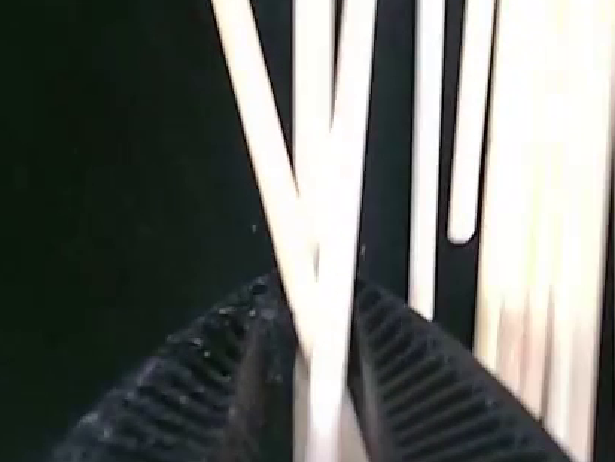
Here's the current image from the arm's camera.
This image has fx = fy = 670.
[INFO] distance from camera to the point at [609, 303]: 155mm
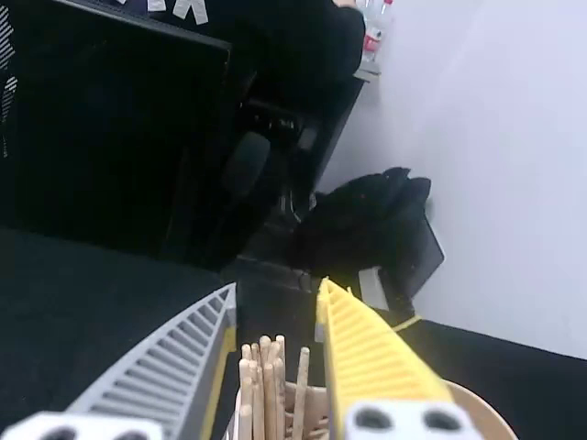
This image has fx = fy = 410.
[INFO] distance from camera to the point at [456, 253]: 990mm
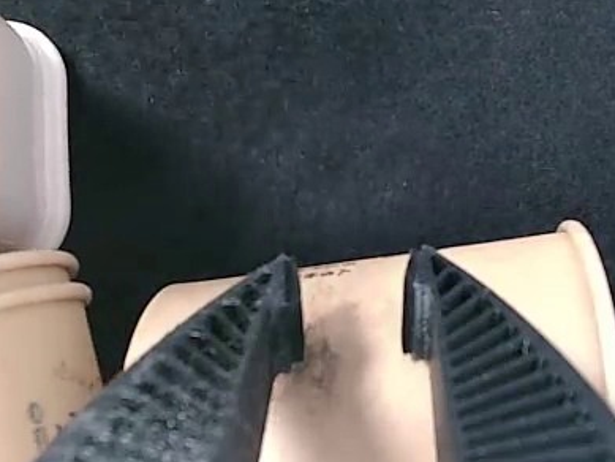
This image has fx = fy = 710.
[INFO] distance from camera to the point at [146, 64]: 231mm
